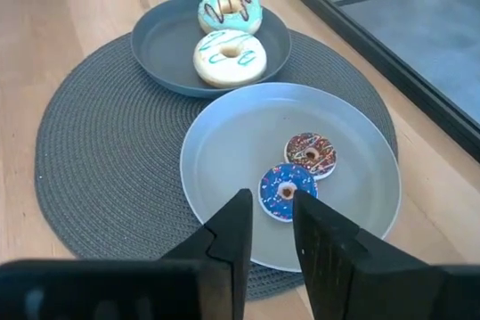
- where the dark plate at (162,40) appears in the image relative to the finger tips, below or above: above
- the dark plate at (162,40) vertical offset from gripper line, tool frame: up 6.9 cm
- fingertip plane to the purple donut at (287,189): 12.1 cm
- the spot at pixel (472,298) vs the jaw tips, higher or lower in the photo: lower
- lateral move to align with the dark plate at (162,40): left 11.9 cm
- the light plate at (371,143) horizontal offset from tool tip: right 11.2 cm
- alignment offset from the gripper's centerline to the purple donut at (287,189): right 2.3 cm, down 5.2 cm
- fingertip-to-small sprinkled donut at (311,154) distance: 17.0 cm
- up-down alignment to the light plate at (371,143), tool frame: down 2.9 cm
